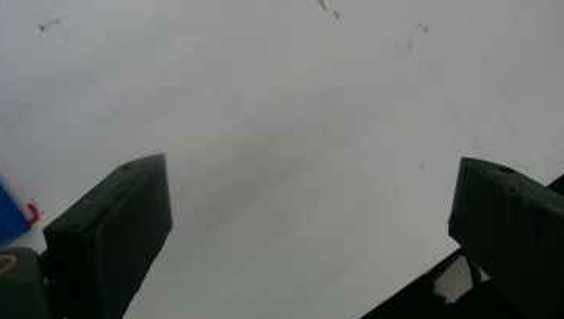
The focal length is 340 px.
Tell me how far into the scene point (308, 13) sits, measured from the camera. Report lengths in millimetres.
Close to 183 mm.
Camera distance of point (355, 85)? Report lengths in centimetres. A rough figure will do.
About 19 cm.
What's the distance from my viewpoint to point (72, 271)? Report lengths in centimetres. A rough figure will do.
The depth is 6 cm.
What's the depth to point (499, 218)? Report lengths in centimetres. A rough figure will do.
Somewhere near 8 cm.
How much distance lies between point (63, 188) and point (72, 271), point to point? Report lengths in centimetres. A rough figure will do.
Around 13 cm.
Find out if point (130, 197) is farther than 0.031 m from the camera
yes
